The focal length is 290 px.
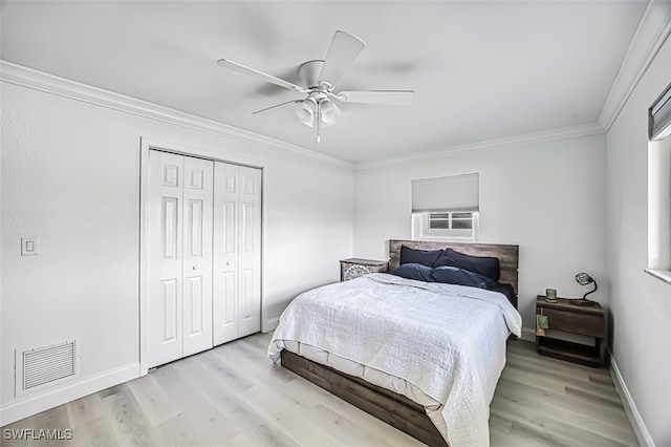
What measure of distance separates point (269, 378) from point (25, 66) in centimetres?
294

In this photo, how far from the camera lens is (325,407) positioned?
2.18 m

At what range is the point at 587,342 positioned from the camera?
317 cm

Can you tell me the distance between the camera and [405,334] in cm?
198

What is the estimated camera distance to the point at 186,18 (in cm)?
155

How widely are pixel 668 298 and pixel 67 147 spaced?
395 centimetres

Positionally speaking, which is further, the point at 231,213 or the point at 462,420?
the point at 231,213

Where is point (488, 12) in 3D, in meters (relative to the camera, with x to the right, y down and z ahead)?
(0.76, -1.05, 1.46)

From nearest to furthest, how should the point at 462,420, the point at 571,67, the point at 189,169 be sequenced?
the point at 462,420
the point at 571,67
the point at 189,169

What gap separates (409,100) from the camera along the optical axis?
1.96 meters

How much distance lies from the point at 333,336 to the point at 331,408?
0.50 meters

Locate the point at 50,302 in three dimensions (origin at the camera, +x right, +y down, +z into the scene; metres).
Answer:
(-2.10, 0.59, 2.17)

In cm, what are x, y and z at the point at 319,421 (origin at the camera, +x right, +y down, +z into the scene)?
(-11, 136, 203)

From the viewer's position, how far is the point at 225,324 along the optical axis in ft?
10.9

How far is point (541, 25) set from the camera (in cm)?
156

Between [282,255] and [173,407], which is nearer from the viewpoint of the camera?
[173,407]

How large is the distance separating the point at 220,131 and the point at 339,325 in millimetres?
2359

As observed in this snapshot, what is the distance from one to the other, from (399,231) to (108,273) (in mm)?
3598

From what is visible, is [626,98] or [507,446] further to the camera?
[626,98]

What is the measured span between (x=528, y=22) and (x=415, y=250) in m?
3.03

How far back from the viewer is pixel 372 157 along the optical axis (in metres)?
4.62

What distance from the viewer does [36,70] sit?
6.75 feet

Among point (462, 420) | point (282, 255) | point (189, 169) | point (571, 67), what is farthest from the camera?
point (282, 255)
